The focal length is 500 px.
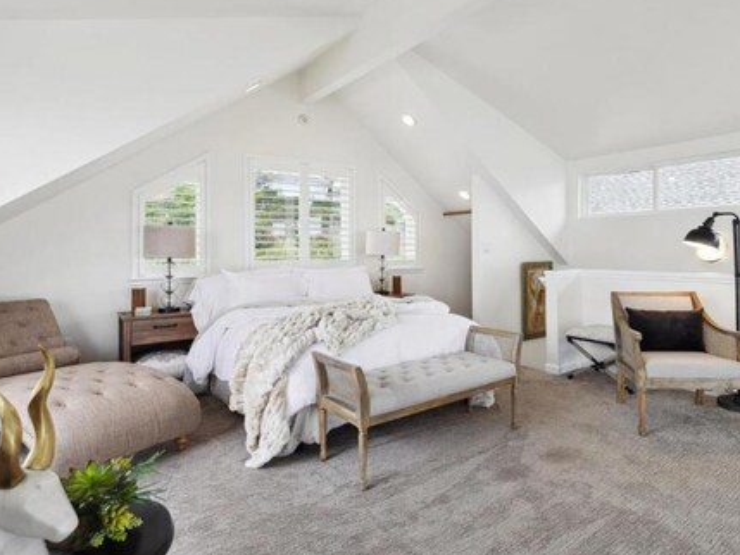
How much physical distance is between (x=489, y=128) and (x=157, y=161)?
10.4 feet

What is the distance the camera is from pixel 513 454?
290 centimetres

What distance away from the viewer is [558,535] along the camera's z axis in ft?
6.79

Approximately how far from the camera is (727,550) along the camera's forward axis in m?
1.86

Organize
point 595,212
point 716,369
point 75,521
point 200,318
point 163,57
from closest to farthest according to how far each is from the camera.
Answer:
point 75,521 < point 716,369 < point 163,57 < point 200,318 < point 595,212

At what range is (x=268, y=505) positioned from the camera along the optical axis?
2.53 m

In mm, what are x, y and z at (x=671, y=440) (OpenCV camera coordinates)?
(1911, 1030, 2935)

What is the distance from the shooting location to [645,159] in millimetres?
4775

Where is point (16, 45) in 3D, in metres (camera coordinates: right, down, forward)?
(-1.99, -1.34, 3.11)

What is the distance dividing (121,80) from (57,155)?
0.61m

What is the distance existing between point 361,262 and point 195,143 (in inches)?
86.8

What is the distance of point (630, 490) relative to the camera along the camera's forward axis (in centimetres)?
238

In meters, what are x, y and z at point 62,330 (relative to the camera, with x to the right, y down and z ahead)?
(-2.48, 0.42, 4.53)

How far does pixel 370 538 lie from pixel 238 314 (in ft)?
7.91

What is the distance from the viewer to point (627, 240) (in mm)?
5023

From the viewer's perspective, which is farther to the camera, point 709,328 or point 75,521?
point 709,328

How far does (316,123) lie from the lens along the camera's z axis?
227 inches

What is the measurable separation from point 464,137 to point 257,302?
2.50 metres

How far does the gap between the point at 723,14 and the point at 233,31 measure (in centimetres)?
335

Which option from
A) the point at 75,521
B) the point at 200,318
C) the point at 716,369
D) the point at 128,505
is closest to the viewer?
the point at 75,521

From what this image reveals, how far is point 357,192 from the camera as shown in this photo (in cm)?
605

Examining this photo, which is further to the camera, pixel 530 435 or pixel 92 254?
pixel 92 254

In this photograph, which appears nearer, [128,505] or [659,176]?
[128,505]
